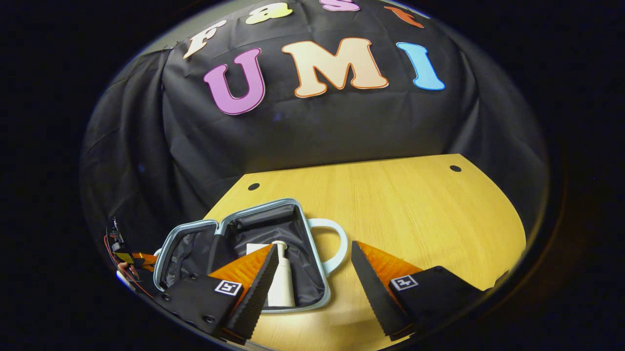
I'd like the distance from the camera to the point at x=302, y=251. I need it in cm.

Around 32.5cm

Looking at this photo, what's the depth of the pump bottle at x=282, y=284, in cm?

Around 22.2cm

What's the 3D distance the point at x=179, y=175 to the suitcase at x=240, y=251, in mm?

Around 781mm

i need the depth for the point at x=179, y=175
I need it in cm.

Around 70.9cm

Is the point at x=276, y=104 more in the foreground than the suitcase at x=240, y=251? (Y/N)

N

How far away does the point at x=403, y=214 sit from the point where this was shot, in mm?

Around 361mm

